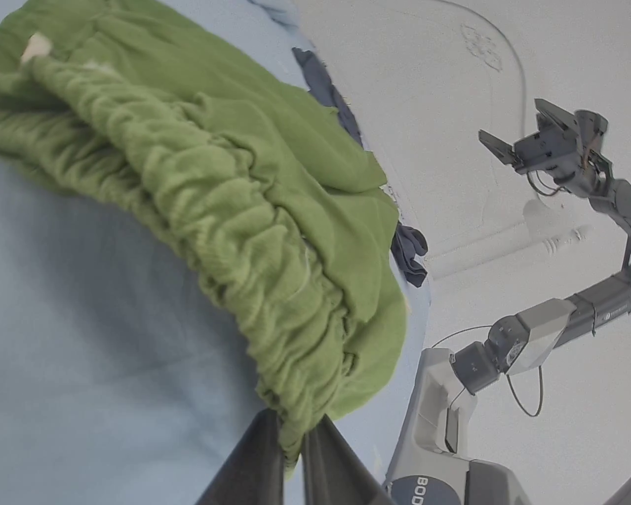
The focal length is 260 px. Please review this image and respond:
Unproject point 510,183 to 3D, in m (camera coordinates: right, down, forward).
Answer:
(0.628, -0.232, 0.713)

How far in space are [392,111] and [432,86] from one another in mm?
169

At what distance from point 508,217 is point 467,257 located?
0.614ft

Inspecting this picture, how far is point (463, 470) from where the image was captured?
17.3 centimetres

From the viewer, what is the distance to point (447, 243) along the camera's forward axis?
2.697ft

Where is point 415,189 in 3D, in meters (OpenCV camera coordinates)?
(0.346, -0.220, 0.854)

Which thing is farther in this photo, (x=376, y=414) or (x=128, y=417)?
(x=376, y=414)

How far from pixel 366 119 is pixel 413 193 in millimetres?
328

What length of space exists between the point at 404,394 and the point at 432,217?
0.683 metres

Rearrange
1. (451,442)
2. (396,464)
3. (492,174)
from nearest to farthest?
(396,464)
(451,442)
(492,174)

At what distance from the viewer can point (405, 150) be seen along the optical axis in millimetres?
856

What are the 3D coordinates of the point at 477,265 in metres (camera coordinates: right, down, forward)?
(0.542, 0.035, 0.785)

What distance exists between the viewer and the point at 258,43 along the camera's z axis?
35.7 cm

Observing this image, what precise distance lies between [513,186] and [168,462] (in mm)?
988

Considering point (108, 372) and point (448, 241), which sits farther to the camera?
point (448, 241)

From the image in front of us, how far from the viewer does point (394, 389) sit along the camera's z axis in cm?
26.7

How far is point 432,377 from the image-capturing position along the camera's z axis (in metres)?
0.388

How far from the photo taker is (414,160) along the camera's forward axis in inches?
33.33

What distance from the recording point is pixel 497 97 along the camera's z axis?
0.691m

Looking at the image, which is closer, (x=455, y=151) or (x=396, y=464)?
(x=396, y=464)

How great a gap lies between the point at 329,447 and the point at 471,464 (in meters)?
0.243

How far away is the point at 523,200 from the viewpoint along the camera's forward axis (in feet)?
2.292

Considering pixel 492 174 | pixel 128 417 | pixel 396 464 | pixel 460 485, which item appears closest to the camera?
pixel 128 417
